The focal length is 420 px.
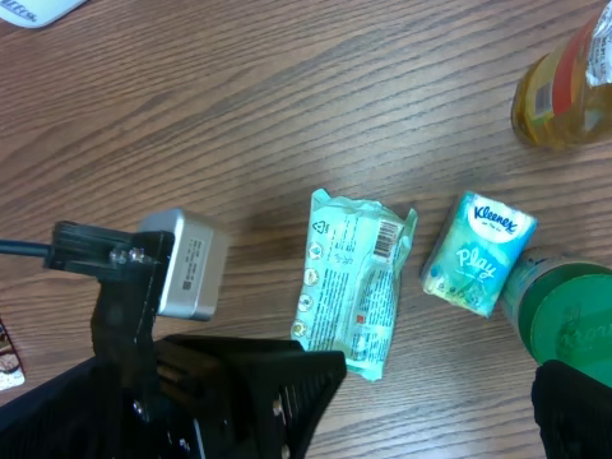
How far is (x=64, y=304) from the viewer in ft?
1.253

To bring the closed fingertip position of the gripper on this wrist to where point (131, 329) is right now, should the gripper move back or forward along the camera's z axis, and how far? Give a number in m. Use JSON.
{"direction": "forward", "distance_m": 0.059}

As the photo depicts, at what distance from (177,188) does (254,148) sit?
0.237ft

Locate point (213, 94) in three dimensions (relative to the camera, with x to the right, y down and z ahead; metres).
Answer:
(-0.070, -0.104, 0.324)

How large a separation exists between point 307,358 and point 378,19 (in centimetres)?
23.4

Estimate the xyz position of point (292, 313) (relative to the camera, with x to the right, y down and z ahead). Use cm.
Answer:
(-1.0, 6.6, 33.1)

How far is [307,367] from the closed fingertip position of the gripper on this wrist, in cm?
11.0

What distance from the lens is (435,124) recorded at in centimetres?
28.7

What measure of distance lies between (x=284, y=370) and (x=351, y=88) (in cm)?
20.5

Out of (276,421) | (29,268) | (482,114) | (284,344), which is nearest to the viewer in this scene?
(276,421)

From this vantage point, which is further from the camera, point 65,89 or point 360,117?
point 65,89

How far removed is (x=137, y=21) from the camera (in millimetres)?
331

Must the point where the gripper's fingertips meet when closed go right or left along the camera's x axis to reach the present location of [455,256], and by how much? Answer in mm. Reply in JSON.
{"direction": "right", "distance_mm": 93}

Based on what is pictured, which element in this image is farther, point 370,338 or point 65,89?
point 65,89

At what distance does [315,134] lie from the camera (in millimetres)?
309

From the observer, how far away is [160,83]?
0.333 m

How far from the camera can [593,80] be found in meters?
0.158

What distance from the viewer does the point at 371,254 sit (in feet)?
0.949

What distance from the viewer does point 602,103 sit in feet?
0.543

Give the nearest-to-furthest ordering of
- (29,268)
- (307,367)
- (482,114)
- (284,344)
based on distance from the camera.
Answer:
(307,367) → (284,344) → (482,114) → (29,268)

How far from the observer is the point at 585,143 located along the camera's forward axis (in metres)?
0.218

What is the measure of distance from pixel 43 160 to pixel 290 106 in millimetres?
221

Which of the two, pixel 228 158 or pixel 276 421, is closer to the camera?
pixel 276 421

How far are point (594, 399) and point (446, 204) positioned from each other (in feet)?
0.763

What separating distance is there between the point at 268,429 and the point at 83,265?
0.316ft

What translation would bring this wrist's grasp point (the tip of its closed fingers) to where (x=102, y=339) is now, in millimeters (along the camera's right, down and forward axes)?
(-84, 8, 68)

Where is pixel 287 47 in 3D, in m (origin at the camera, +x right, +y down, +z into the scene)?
(-0.013, -0.134, 0.306)
